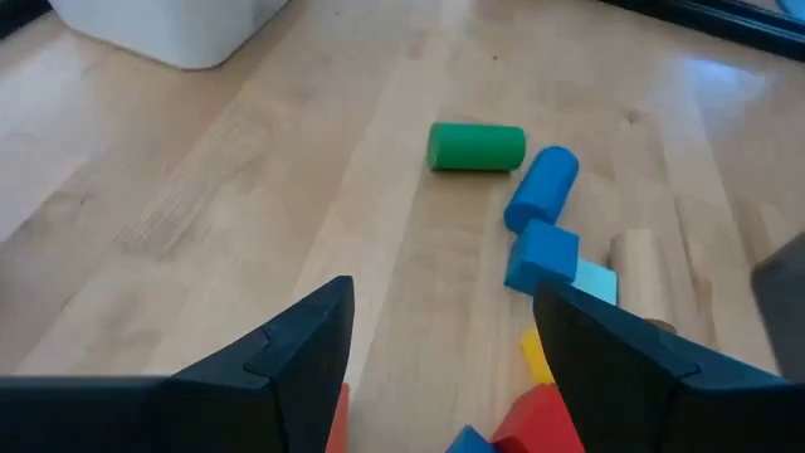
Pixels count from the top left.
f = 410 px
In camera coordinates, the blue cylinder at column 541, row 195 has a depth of 0.242 metres.
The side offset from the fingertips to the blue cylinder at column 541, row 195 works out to 0.070 metres right.
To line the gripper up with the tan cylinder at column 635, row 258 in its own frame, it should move 0.121 metres right and 0.039 metres down.
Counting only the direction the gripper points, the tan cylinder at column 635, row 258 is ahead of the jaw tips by 0.117 metres.
